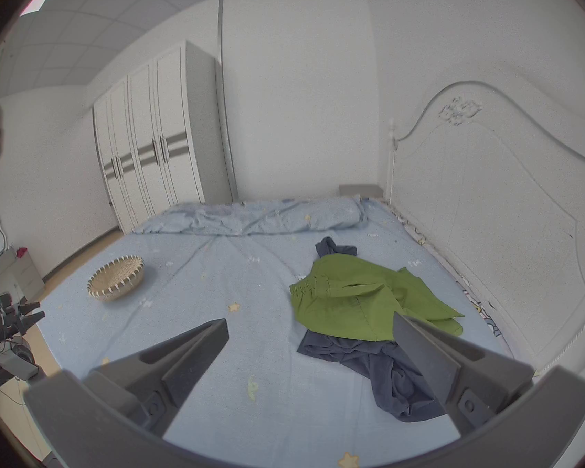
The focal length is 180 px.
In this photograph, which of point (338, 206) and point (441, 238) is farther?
point (338, 206)

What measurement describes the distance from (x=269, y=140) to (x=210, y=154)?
1.938ft

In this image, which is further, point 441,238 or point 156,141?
point 156,141

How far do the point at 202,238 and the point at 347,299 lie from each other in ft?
2.693

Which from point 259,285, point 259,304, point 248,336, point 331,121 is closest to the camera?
point 248,336

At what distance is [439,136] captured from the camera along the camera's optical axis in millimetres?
516

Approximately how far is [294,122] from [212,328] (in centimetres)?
186.6

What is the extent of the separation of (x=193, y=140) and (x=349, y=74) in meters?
1.525

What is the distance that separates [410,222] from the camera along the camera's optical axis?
0.840 meters

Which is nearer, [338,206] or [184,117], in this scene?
[338,206]

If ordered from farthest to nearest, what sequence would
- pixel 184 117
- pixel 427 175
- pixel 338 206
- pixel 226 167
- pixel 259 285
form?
1. pixel 226 167
2. pixel 184 117
3. pixel 338 206
4. pixel 427 175
5. pixel 259 285

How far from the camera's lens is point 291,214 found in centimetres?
94.6

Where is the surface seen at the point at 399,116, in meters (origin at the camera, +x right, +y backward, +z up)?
(0.645, -0.853, 0.727)

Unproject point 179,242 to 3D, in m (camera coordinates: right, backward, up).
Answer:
(-0.631, -0.903, -0.045)

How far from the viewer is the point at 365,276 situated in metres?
0.477

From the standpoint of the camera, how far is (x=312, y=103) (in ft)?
4.774

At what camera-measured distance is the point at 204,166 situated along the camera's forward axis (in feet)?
4.793

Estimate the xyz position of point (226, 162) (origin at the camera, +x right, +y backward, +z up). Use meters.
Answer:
(-0.720, -1.809, 0.770)

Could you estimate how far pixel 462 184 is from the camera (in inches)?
17.16

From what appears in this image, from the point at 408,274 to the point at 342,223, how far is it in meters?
0.421

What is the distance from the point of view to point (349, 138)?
5.093 feet

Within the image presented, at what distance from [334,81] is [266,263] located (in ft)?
5.714

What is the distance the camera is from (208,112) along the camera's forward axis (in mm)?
1409
